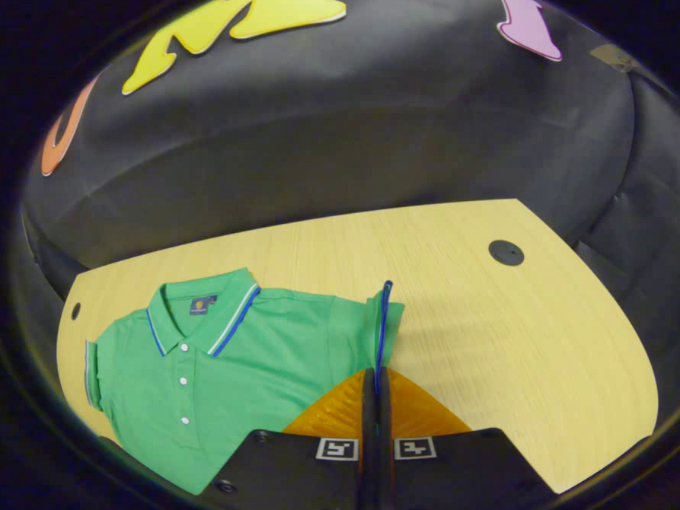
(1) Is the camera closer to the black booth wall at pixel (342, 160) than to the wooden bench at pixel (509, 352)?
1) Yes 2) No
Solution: 2) No
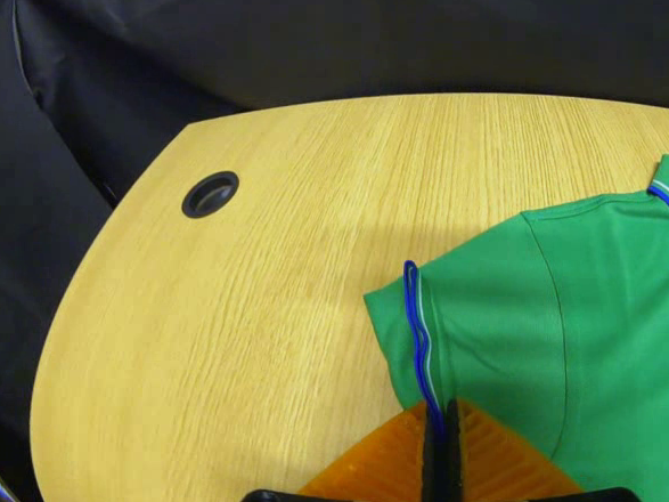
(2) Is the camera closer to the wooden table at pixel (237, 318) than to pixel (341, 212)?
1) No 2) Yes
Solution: 2) Yes
